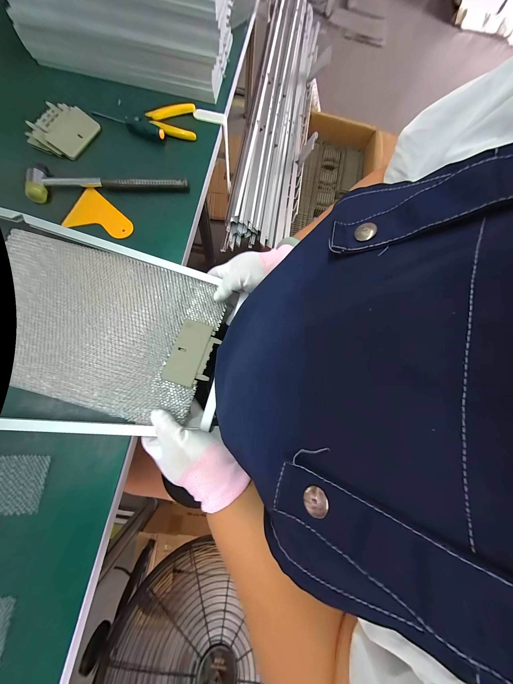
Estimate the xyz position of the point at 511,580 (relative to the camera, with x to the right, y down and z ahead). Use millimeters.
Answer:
(88, 82, 76)

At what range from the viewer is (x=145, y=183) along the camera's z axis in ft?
1.187

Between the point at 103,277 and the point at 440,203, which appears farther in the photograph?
the point at 103,277

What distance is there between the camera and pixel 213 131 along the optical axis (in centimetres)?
43.4

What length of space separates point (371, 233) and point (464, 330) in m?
0.088

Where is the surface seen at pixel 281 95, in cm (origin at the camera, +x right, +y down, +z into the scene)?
(7.4, -74.5, 66.6)

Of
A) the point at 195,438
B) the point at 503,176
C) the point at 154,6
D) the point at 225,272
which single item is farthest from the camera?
the point at 154,6

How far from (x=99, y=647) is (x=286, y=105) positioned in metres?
1.436

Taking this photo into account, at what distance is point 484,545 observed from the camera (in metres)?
0.085

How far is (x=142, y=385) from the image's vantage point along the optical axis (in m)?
0.279

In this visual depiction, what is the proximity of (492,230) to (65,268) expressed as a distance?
449mm

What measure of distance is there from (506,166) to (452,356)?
0.105 metres

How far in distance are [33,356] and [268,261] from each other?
1.057ft

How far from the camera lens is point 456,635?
0.077 metres

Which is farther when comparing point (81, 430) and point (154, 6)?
point (154, 6)

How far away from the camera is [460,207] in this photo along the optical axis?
12.1 centimetres

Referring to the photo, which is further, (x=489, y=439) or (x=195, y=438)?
(x=195, y=438)

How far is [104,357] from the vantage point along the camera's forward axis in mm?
283

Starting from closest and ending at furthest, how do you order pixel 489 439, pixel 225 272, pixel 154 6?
1. pixel 489 439
2. pixel 225 272
3. pixel 154 6

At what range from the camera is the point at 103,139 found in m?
0.407

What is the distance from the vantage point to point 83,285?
31.3 centimetres

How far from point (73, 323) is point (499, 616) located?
0.416 meters

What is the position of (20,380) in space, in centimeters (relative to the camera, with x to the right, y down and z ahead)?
(-28.5, 4.6, 26.6)
